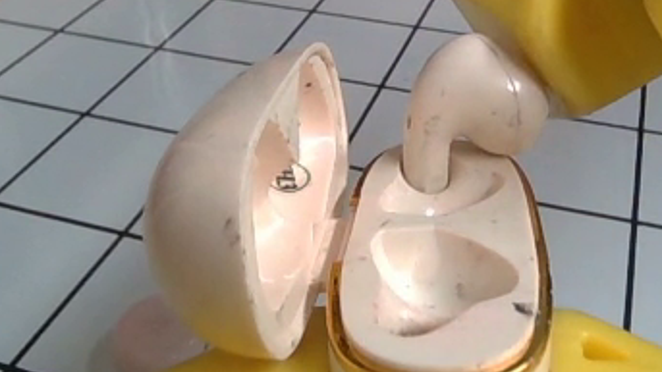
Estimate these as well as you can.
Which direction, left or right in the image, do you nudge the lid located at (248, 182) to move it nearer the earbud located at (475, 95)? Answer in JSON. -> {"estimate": "right"}
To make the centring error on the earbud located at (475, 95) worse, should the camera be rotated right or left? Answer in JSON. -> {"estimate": "left"}
